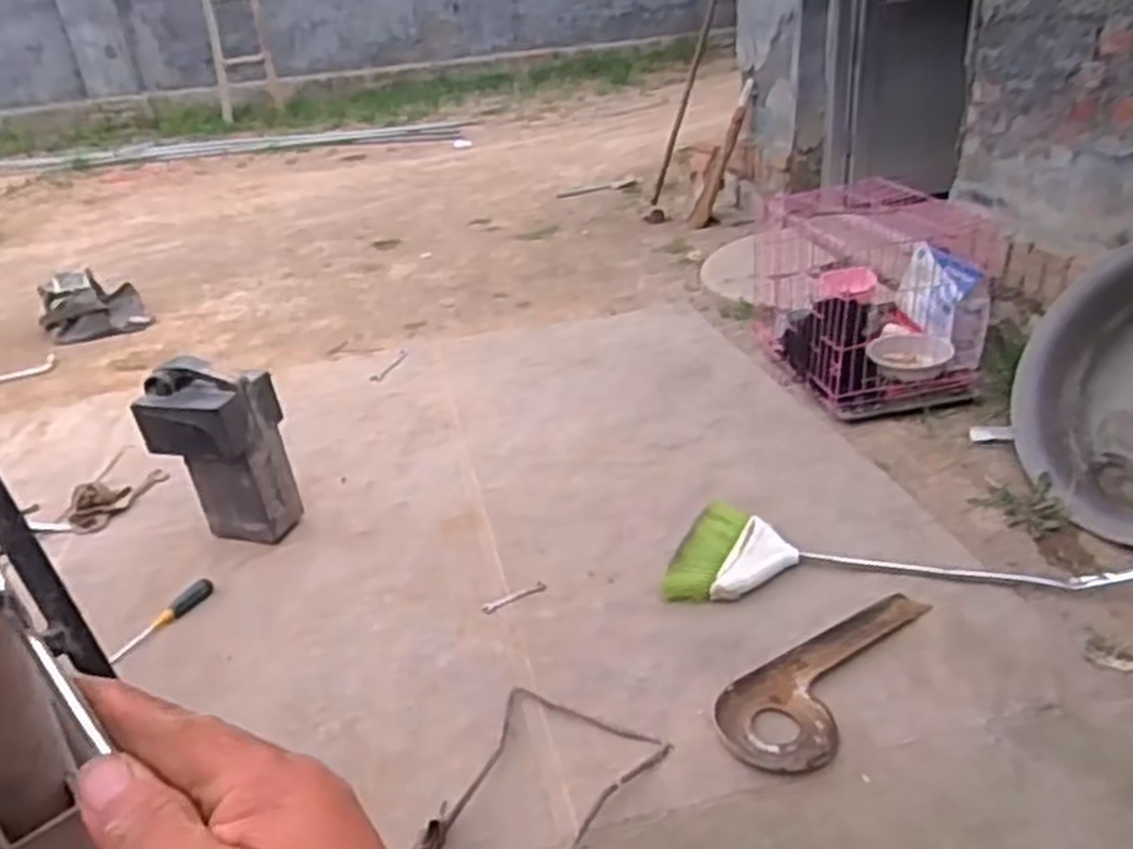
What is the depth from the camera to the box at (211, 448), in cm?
171.7
